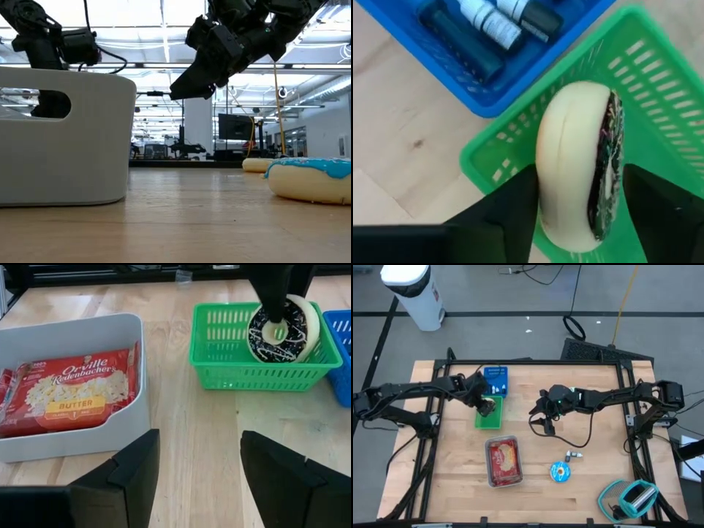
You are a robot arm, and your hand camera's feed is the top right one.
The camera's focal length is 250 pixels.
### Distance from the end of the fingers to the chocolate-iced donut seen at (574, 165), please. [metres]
0.023

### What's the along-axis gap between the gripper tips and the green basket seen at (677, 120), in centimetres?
4.6

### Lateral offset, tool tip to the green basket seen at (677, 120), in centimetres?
6.3 to the right

